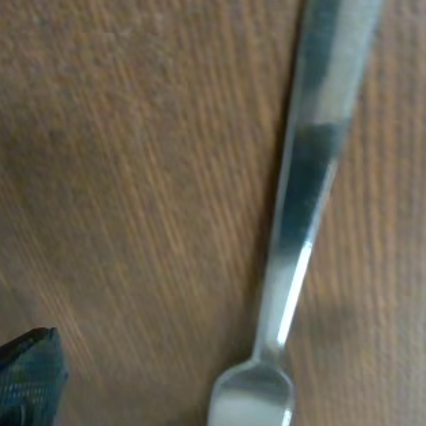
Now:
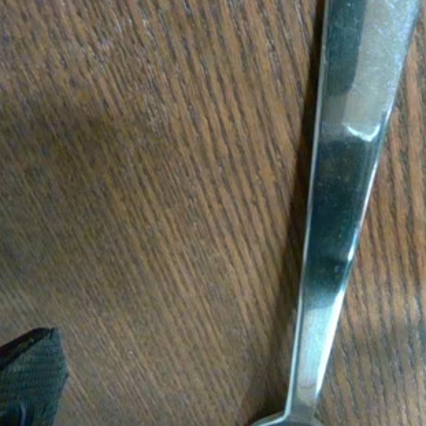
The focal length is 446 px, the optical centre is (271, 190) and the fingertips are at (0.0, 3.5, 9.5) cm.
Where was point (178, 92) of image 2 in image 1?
[182, 75]
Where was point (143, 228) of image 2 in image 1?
[144, 188]
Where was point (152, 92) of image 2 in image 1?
[161, 74]
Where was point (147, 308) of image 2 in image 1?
[141, 260]
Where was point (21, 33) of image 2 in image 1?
[57, 18]
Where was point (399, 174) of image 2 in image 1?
[358, 155]
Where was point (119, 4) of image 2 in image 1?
[140, 1]
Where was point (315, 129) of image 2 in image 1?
[290, 114]
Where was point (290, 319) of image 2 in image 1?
[262, 275]
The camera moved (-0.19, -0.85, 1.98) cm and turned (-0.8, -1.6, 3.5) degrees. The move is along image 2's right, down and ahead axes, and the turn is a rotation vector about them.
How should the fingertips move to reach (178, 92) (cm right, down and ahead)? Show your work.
Same point in image 1: (182, 75)
Lens distortion: small
Without the rotation = (182, 75) rotated by (0.8, 1.6, -3.5) degrees = (188, 74)
Shift in y = 74 - 92 = -18 px
Pixels from centre = 74 - 190 = -116 px
Depth = (focal length · move down - pixels from centre · move ahead) / shift = (446 · (-0.85) - (-116) · 1.98) / (-18) = (-379.1 - (-229.68)) / (-18) = -149.42 / (-18) = 8.3 cm
Right of the camera = (x - centre x) · depth / focal length = (178 - 271) · 8.3 / 446 = -1.7 cm
Down from the camera = (y - centre y) · depth / focal length = (92 - 190) · 8.3 / 446 = -1.8 cm
Offset = (right, down, depth) - fingertips = (-1.7, -1.8, 8.3) - (0.0, 3.5, 9.5) = (-1.7, -5.3, -1.2) cm
If I closed now, would that point be between the fingertips? no
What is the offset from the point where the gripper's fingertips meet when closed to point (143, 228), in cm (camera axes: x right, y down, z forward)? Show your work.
Same point in image 1: (144, 188)
Lens distortion: small
Without the rotation = (144, 188) rotated by (0.8, 1.6, -3.5) degrees = (157, 189)
Shift in y = 189 - 228 = -39 px
Pixels from centre = 189 - 190 = -1 px
Depth = (focal length · move down - pixels from centre · move ahead) / shift = (446 · (-0.85) - (-1) · 1.98) / (-39) = (-379.1 - (-1.98)) / (-39) = -377.12 / (-39) = 9.7 cm
Right of the camera = (x - centre x) · depth / focal length = (143 - 271) · 9.7 / 446 = -2.8 cm
Down from the camera = (y - centre y) · depth / focal length = (228 - 190) · 9.7 / 446 = 0.8 cm
Offset = (right, down, depth) - fingertips = (-2.8, 0.8, 9.7) - (0.0, 3.5, 9.5) = (-2.8, -2.7, 0.2) cm
If I closed now, would that point be between the fingertips? no
